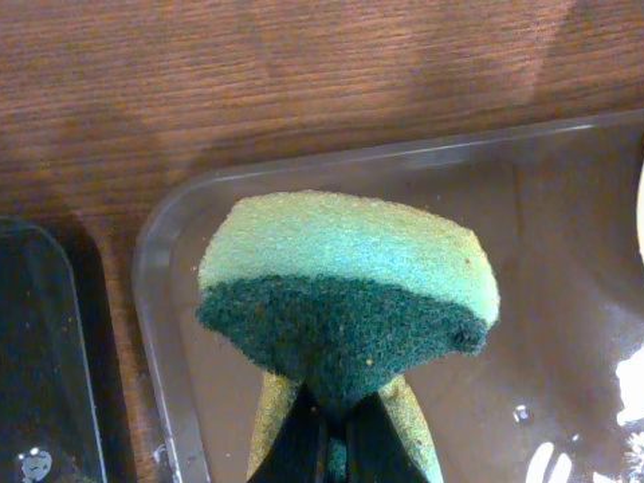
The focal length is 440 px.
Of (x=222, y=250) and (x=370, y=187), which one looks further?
(x=370, y=187)

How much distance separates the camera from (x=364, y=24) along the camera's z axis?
0.664 feet

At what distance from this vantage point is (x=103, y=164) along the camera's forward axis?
204 mm

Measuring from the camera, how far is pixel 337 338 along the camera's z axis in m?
0.07

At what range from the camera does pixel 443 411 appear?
223 millimetres

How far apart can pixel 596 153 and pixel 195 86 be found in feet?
0.65

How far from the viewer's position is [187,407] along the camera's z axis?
8.47 inches

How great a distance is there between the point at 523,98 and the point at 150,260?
19.4cm

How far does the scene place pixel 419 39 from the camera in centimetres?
20.4

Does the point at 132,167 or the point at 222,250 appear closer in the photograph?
the point at 222,250

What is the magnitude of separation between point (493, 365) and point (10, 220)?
0.24 meters

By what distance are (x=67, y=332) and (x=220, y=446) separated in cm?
9.2

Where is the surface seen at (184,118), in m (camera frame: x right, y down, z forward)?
(-0.063, -0.057, 0.203)

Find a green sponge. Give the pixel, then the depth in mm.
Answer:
[348, 287], 75 mm

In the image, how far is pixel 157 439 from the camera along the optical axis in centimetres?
21.8

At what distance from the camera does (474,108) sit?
0.21m

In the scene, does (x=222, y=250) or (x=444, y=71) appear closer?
(x=222, y=250)

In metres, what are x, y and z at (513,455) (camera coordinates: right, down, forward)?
(0.103, 0.115, 0.228)
